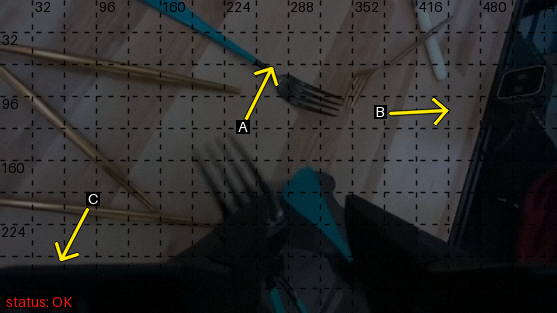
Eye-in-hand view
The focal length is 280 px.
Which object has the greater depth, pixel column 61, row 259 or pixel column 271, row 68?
Pixel column 271, row 68
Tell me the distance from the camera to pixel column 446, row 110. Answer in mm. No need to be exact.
323 millimetres
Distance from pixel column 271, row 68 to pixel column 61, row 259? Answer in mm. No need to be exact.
188 millimetres
